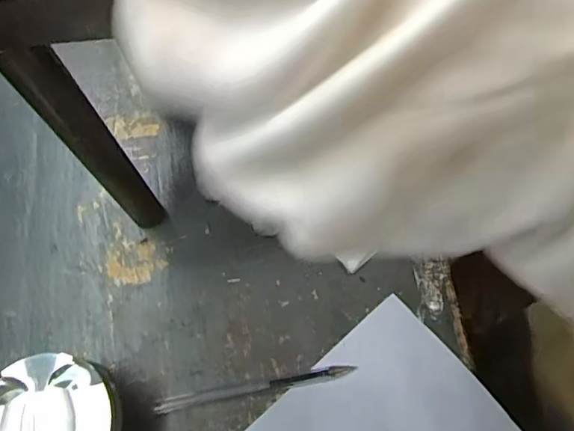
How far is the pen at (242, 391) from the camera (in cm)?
33.4
